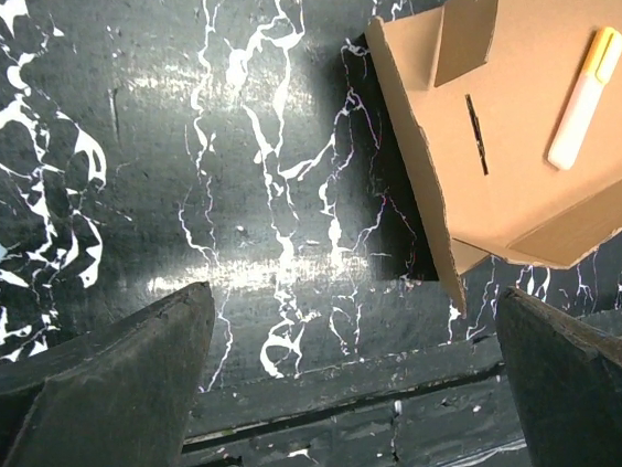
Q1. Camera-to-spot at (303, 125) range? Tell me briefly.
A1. It's 28.7 cm away.

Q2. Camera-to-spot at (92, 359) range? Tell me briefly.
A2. It's 9.0 cm away.

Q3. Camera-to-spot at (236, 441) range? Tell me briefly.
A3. It's 30.2 cm away.

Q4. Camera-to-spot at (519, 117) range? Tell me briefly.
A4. It's 34.4 cm away.

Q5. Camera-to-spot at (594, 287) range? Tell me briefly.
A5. It's 40.3 cm away.

